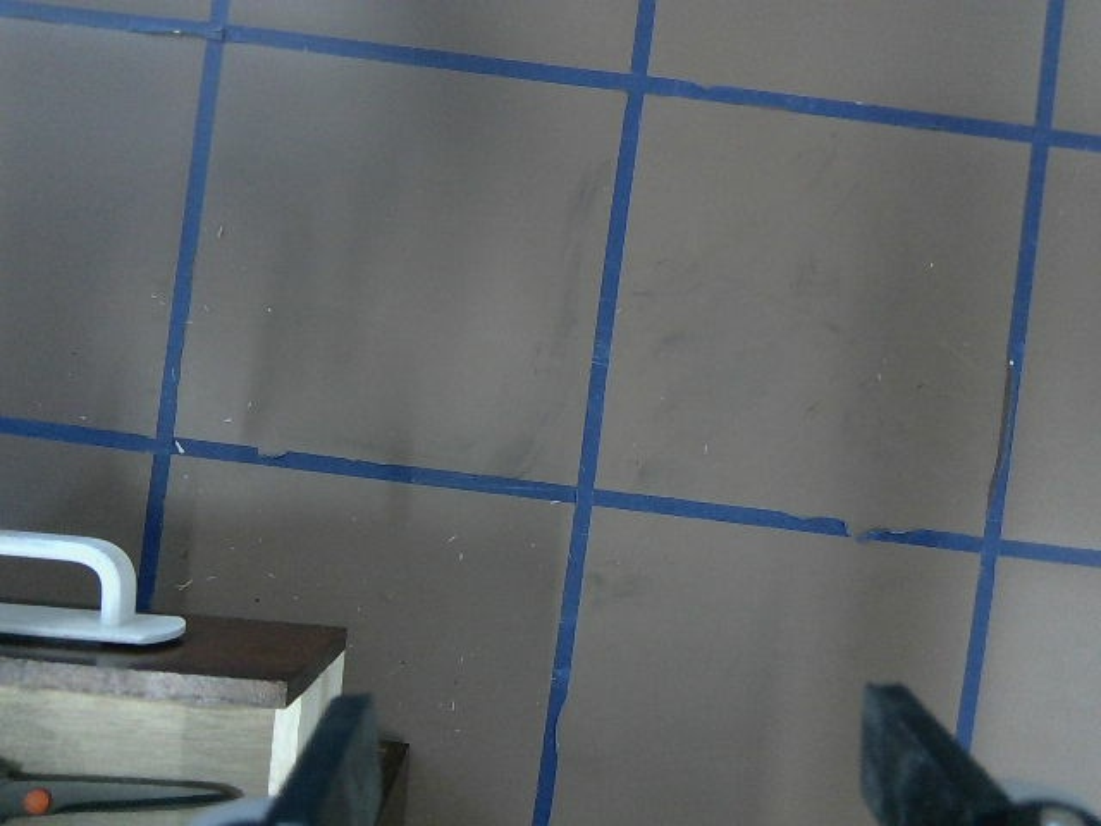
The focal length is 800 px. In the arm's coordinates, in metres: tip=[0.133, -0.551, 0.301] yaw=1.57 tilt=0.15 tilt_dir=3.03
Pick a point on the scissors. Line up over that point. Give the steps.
Scissors: pixel (28, 795)
Where the gripper would land: (571, 540)
Offset right in the picture: about -0.234 m
Offset up in the picture: about -0.090 m
Picture right, in the arm's axes = (cos(yaw), sin(yaw)) = (cos(1.57), sin(1.57)) = (0.001, 1.000)
Picture up, in the arm's axes = (-sin(yaw), cos(yaw)) = (-1.000, 0.001)
Move = offset right * picture right + offset up * picture up = -0.234 * (0.001, 1.000) + (-0.090) * (-1.000, 0.001) = (0.090, -0.234) m
Target = tip + move = (0.133, -0.551) + (0.090, -0.234) = (0.223, -0.785) m
Distance to move = sqrt(0.090^2 + (-0.234)^2) = 0.251 m
Lined up already (within 0.02 m)? 0.251 >= 0.02, so no
